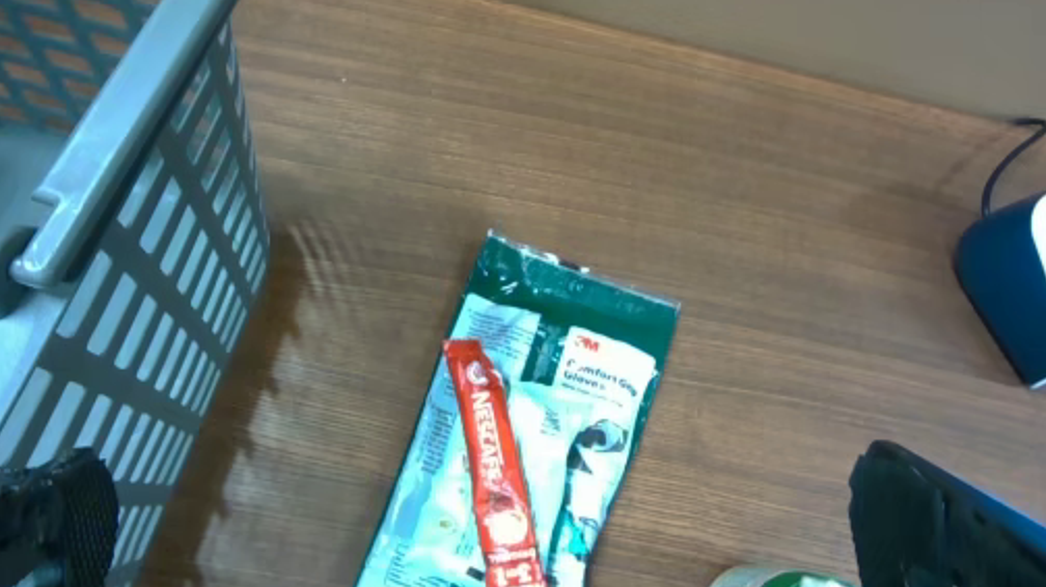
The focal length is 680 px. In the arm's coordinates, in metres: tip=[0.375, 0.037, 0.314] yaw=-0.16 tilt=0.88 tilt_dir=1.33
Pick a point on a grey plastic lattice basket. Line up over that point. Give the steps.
Grey plastic lattice basket: pixel (52, 225)
Going straight down, the gripper lands at: (443, 528)
Gap right in the image ≈ -0.101 m
Gap up in the image ≈ 0.059 m
Image right, in the arm's axes = (cos(yaw), sin(yaw)) = (cos(-0.16), sin(-0.16)) = (0.987, -0.159)
Image up, in the arm's axes = (-sin(yaw), cos(yaw)) = (0.159, 0.987)
Move = gap right × image right + gap up × image up = -0.101 × (0.987, -0.159) + 0.059 × (0.159, 0.987) = (-0.090, 0.074) m
Goal = tip + move = (0.375, 0.037) + (-0.090, 0.074) = (0.285, 0.111) m
Length of the move = √((-0.090)² + 0.074²) = 0.117 m
Lined up before the move (within 0.02 m)? 0.117 ≥ 0.02, so no
